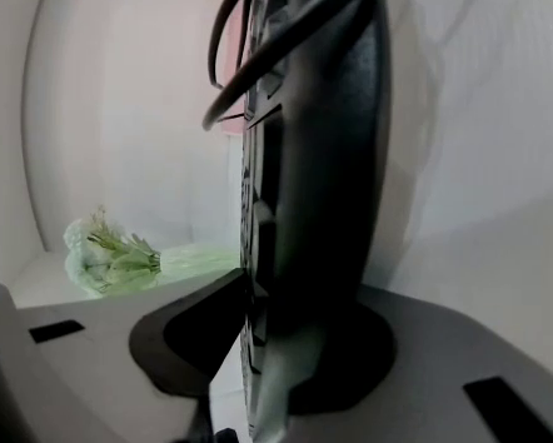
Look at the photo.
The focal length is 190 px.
Measured from the camera, pixel <200, 144> is 13.5 inches away.
Measured from the camera, pixel <93, 155> is 10.8 inches away.
Measured from the camera, pixel <121, 253> is 9.1 inches away.
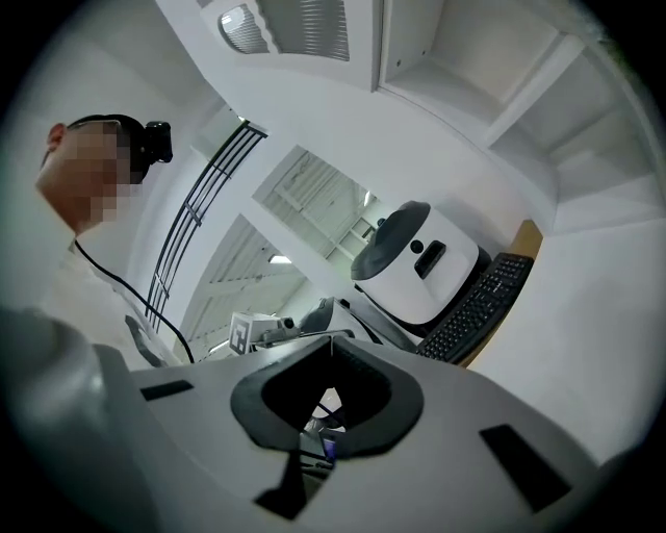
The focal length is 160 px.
Measured from the camera, pixel <360, 229> is 193.5 inches away.
Measured from the camera, pixel <233, 254> is 88.8 inches away.
Measured from the camera, pixel <334, 156> is 46.7 inches away.
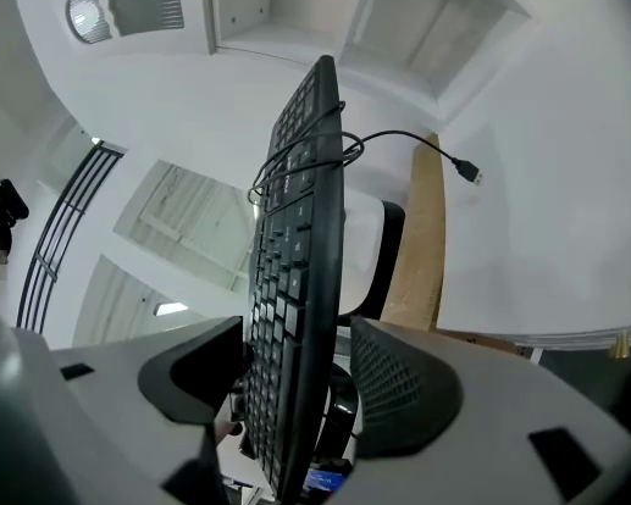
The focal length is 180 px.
Measured from the camera, pixel <463, 187> is 8.8 inches away.
Measured from the camera, pixel <142, 176> is 43.9 inches away.
Measured from the camera, pixel <184, 165> is 46.9 inches away.
